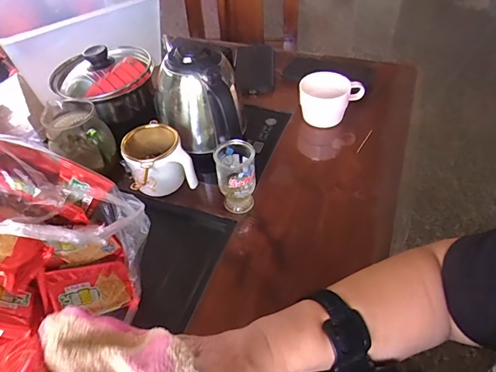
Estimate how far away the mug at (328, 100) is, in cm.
64.3
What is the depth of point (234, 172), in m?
0.475
